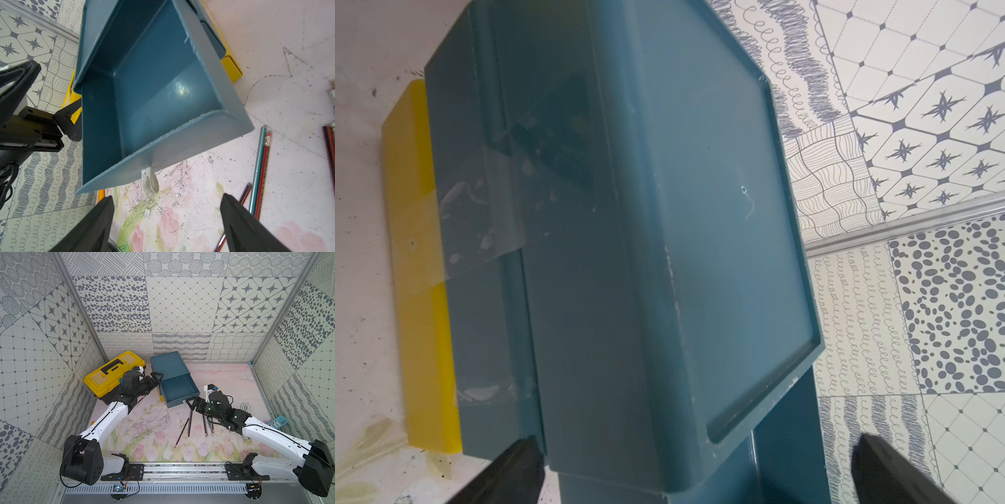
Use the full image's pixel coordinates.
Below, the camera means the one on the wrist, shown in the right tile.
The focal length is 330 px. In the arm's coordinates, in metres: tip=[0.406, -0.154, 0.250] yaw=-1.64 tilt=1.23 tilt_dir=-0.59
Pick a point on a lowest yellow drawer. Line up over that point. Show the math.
Lowest yellow drawer: pixel (420, 287)
Going straight down, the gripper lands at: (661, 457)
Gap right in the image ≈ -0.040 m
Gap up in the image ≈ 0.081 m
Image right, in the arm's axes = (cos(yaw), sin(yaw)) = (cos(-1.64), sin(-1.64)) = (-0.069, -0.998)
Image up, in the arm's axes = (-sin(yaw), cos(yaw)) = (0.998, -0.069)
Move = gap right · image right + gap up · image up = -0.040 · (-0.069, -0.998) + 0.081 · (0.998, -0.069) = (0.084, 0.034) m
Goal = tip + move = (0.406, -0.154) + (0.084, 0.034) = (0.490, -0.120) m
Length of the move = √(0.084² + 0.034²) = 0.091 m
Lined up before moving (within 0.02 m)? 0.091 ≥ 0.02, so no
